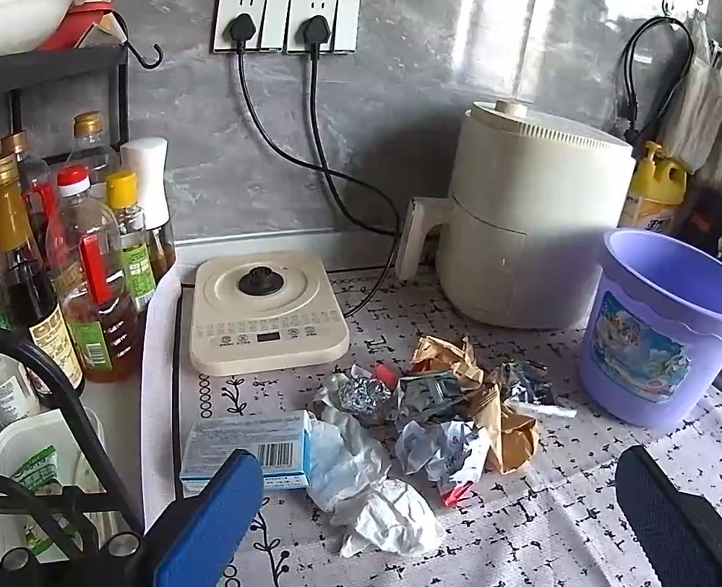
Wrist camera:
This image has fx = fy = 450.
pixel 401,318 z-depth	0.545 m
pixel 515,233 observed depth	0.462 m
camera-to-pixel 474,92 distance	0.582 m
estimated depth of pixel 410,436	0.334 m
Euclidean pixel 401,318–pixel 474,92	0.341 m
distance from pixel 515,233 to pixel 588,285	0.134 m
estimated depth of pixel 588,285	0.504 m
